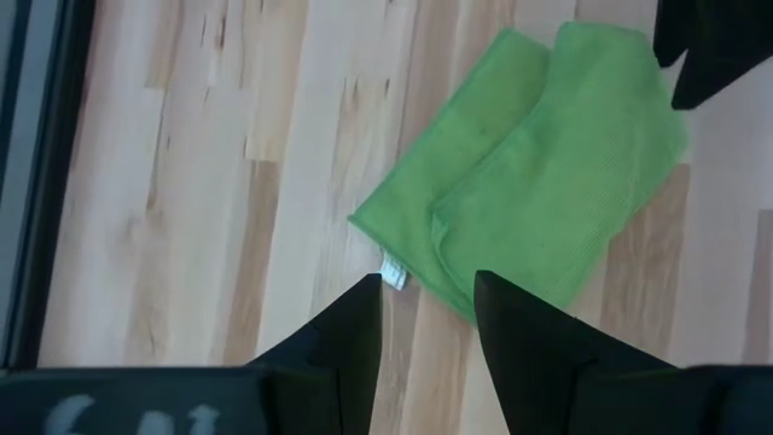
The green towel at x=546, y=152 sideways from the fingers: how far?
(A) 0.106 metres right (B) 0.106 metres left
A
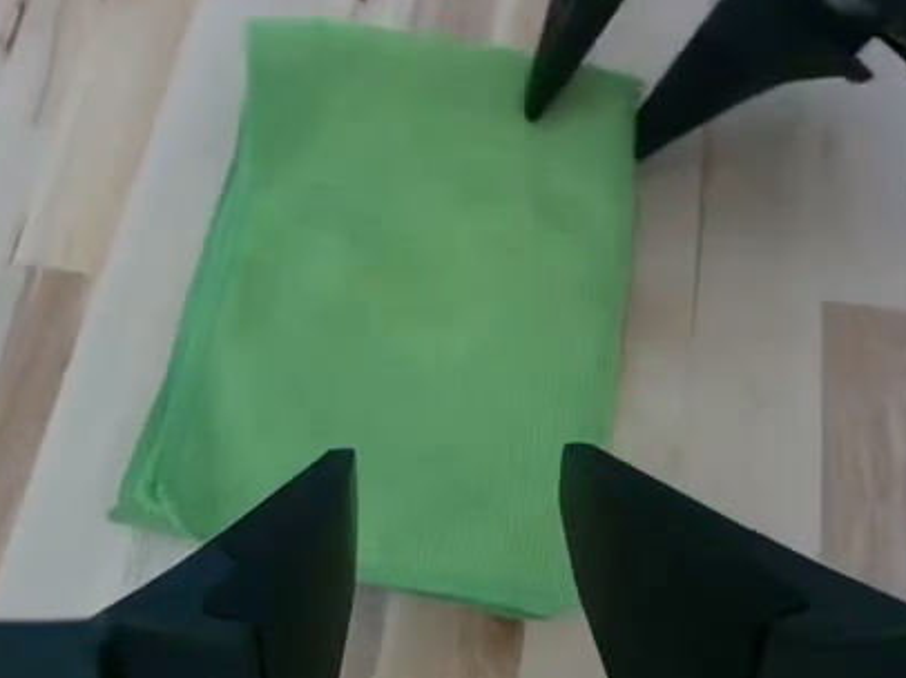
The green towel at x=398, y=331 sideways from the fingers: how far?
0.007 metres left
